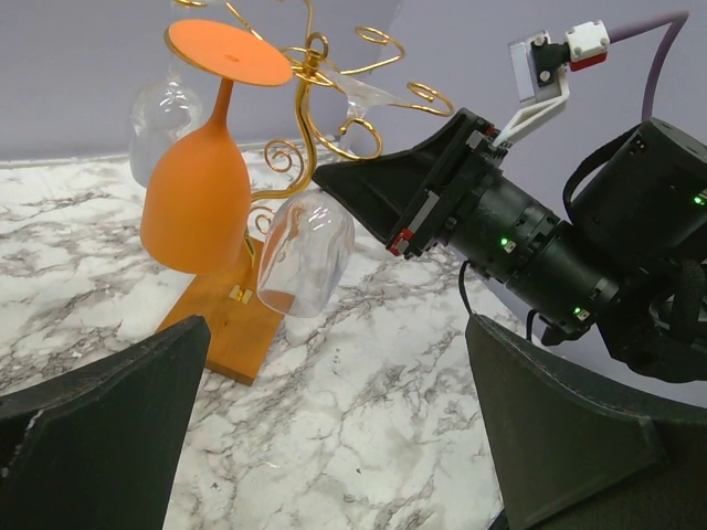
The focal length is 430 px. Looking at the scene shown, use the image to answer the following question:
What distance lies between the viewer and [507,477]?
0.367 feet

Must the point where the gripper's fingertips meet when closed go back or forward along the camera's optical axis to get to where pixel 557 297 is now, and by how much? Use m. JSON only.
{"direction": "forward", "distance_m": 0.108}

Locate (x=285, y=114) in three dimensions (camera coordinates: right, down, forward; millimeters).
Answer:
(-140, -306, 845)

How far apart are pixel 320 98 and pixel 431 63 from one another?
0.744 ft

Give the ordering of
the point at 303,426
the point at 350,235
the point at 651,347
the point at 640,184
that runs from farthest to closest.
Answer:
the point at 303,426 → the point at 350,235 → the point at 651,347 → the point at 640,184

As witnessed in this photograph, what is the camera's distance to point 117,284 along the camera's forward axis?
1.682ft

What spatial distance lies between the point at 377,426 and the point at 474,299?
1.125ft

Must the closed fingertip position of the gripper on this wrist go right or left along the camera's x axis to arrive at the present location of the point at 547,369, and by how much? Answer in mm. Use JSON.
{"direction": "right", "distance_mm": 48}

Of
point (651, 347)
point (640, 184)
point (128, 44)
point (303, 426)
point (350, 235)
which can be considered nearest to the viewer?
point (640, 184)

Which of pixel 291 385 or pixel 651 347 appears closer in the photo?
pixel 651 347

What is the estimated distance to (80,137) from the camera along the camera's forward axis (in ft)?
2.022

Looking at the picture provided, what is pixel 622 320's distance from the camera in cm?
26.1

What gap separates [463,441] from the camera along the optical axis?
55.8cm

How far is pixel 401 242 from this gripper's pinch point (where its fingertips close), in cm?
14.3

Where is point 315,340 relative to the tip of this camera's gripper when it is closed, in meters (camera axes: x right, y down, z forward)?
(-0.049, 0.074, 0.424)

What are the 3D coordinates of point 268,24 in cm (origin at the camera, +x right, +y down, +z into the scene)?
(-13.8, -38.5, 67.3)

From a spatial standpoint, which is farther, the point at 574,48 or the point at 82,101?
the point at 82,101

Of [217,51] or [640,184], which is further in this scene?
[217,51]

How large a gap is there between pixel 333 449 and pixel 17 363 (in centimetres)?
32.7

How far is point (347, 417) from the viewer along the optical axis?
515 millimetres

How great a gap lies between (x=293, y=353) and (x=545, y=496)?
475 mm

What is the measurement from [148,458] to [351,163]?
0.787 ft

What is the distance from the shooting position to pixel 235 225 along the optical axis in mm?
347

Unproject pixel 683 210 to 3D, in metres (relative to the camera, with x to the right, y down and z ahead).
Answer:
(0.161, -0.030, 0.212)

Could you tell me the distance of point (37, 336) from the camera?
1.430 ft

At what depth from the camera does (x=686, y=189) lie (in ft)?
0.678

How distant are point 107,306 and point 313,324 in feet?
0.814
